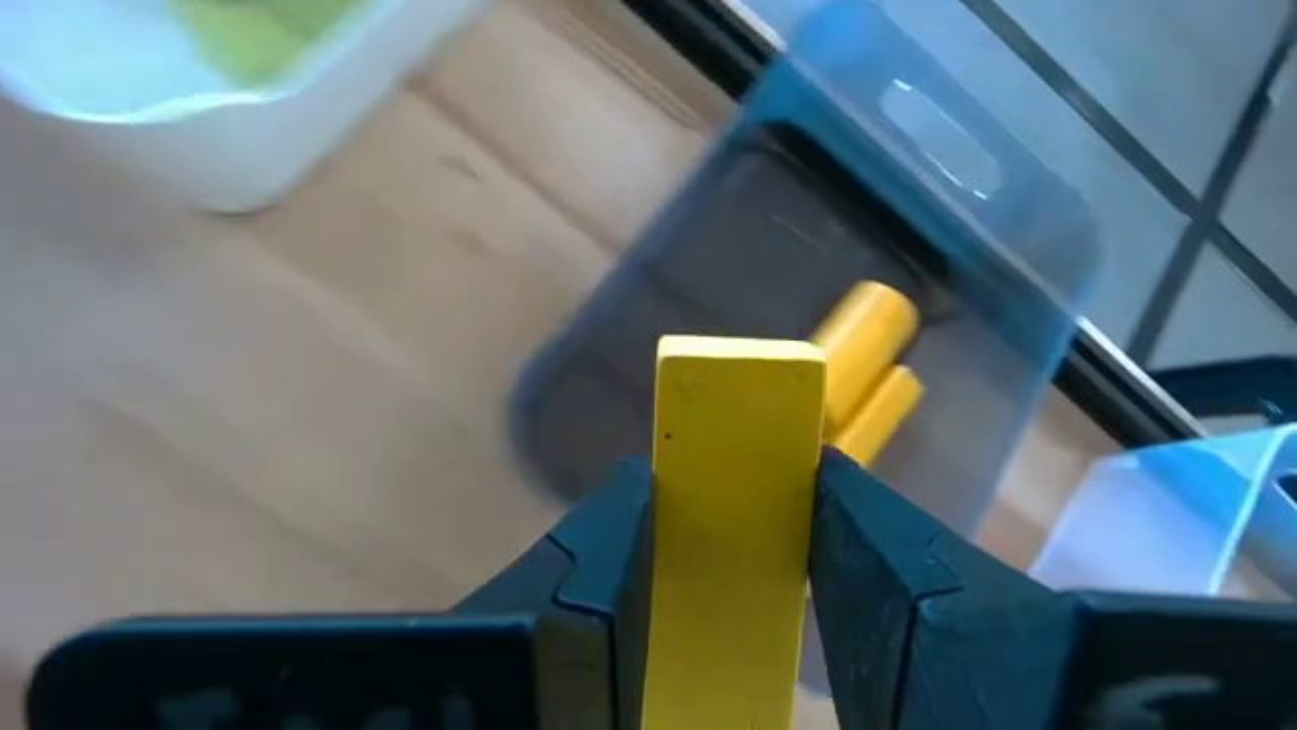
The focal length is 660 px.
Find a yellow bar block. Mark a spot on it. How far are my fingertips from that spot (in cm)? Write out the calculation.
Where the fingertips would meet: pixel (724, 479), depth ≈ 10.9 cm
Yellow bar block: pixel (866, 331), depth ≈ 26.3 cm
Forward = object depth - fingertip depth = 26.3 - 10.9 = 15.4 cm
Right of the fingertips ≈ 7.2 cm
Down from the fingertips ≈ -3.3 cm
Straight-line distance = sqrt(forward^2 + right^2 + down^2) = sqrt(15.4^2 + 7.2^2 + (-3.3)^2) = 17.3 cm
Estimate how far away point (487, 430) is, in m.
0.245
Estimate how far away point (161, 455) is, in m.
0.215
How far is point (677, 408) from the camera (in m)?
0.091
